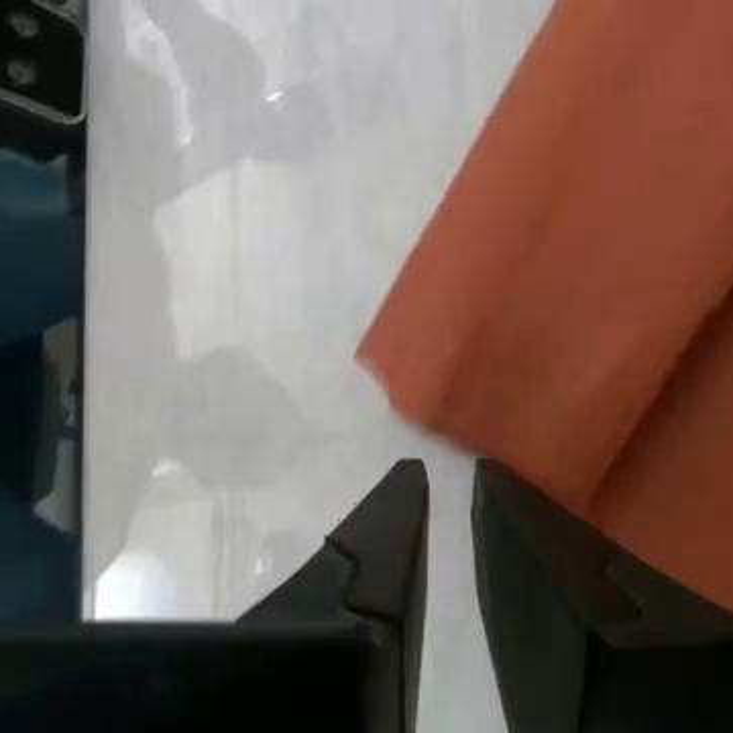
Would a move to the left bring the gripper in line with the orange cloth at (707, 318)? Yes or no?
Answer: no
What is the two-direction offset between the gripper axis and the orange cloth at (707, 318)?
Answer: right: 4.2 centimetres; up: 2.6 centimetres
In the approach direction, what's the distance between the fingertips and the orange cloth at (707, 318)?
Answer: around 0.9 centimetres
